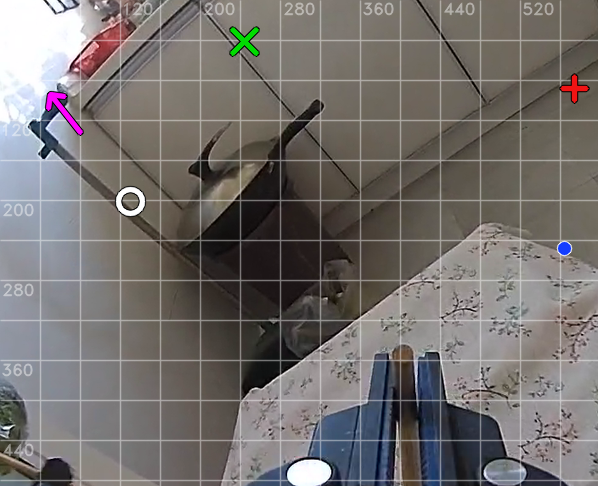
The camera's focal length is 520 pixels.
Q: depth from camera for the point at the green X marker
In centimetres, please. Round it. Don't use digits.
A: One hundred fifteen centimetres.
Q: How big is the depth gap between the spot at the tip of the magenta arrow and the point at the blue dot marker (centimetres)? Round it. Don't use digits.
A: Thirty centimetres.
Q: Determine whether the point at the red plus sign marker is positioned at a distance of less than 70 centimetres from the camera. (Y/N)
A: N.
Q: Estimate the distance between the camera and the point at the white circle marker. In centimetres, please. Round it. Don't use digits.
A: One hundred twenty-two centimetres.
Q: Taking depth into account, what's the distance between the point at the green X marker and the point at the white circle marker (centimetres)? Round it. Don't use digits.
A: Forty-six centimetres.
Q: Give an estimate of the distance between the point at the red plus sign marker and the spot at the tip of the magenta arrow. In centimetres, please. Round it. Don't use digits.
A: One hundred thirty-two centimetres.
